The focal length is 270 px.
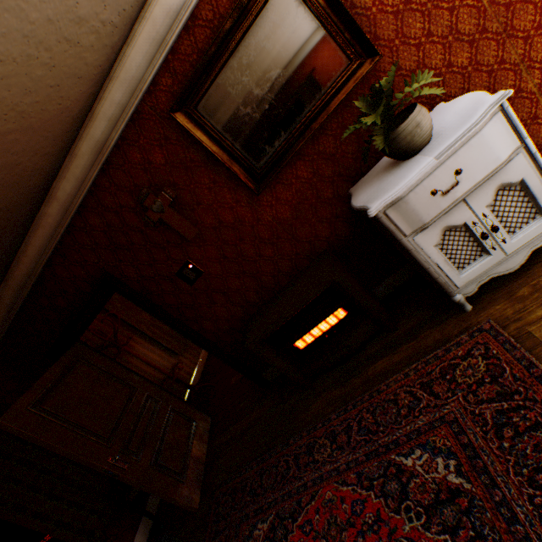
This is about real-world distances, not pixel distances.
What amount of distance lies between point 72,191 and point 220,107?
160 cm

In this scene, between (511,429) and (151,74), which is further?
(151,74)

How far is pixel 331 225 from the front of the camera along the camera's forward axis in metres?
2.66

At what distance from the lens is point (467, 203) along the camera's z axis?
5.81 ft

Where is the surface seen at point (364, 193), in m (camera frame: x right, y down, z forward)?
(0.72, -0.60, 2.09)

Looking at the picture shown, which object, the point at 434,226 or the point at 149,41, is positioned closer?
the point at 434,226

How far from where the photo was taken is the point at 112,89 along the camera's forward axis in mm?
2109

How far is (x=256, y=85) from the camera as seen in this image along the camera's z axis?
2143 mm

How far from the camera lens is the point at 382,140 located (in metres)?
1.73

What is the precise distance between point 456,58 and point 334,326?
7.63 ft

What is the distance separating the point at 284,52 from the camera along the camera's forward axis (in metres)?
2.04

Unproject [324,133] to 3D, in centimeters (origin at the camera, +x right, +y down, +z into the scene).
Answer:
(46, -117, 229)

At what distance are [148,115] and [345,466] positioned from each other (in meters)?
3.24

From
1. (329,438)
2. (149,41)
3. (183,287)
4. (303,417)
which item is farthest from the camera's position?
(183,287)

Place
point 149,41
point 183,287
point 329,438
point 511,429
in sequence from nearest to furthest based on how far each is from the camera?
point 511,429, point 149,41, point 329,438, point 183,287

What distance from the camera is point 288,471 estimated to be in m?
2.46

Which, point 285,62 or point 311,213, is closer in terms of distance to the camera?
point 285,62

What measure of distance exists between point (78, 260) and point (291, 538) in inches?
127

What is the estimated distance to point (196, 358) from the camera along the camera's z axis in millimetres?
6109

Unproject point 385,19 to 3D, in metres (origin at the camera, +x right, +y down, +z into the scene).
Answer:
(0.83, -1.81, 1.95)

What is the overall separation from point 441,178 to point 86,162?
9.25 ft

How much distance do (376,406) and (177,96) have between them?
2962 millimetres

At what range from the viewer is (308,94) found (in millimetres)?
2156
